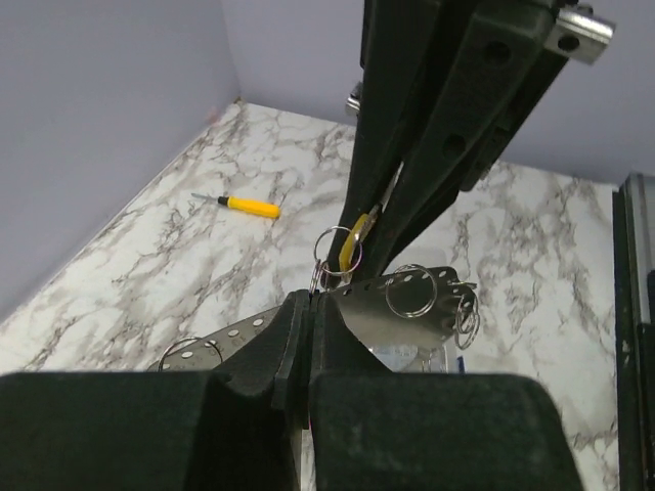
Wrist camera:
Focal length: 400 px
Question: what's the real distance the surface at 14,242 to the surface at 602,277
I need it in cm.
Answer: About 76.3 cm, straight-line.

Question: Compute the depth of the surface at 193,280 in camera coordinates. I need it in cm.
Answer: Roughly 54.1 cm from the viewpoint.

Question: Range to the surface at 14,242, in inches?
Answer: Its depth is about 19.5 in.

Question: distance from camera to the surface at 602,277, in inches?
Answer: It's 21.0 in away.

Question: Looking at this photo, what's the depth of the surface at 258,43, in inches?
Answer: 29.6 in from the camera.

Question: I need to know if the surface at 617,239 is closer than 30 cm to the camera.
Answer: nope

